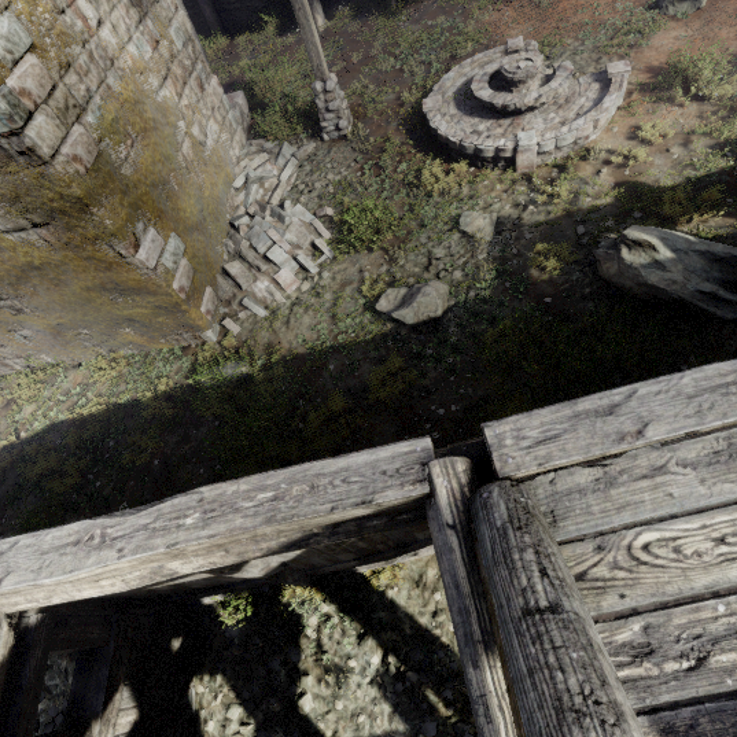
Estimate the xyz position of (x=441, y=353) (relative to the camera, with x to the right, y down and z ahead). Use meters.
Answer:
(1.24, -0.25, 7.46)

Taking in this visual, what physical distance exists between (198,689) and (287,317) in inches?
250

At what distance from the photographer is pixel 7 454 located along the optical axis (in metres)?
9.15

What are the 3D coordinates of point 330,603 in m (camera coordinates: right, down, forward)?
(-0.55, 3.37, 6.23)

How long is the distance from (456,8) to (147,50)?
9.53 meters

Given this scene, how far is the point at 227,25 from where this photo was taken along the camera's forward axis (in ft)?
54.8

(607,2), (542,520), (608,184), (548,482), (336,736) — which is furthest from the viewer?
(607,2)

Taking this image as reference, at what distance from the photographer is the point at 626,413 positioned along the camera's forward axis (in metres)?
2.76

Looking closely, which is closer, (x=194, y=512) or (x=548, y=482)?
(x=548, y=482)

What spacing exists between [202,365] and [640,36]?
12.2m

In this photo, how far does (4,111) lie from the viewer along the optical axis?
17.5 ft

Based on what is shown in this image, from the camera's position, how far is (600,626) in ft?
7.61

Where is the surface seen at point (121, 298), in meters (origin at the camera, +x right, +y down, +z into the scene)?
(-4.55, -1.28, 8.17)

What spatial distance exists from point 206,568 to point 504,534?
98.4 inches

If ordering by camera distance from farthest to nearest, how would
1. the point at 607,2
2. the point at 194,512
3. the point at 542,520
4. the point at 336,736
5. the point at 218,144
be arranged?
the point at 607,2 → the point at 218,144 → the point at 336,736 → the point at 194,512 → the point at 542,520

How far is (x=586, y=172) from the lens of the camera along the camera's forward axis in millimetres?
8614

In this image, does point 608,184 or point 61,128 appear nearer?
point 61,128

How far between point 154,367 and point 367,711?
7.32 m

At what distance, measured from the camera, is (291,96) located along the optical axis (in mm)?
13215

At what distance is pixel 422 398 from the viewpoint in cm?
718

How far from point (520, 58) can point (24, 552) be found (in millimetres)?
11620

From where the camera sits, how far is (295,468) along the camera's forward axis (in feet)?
10.2
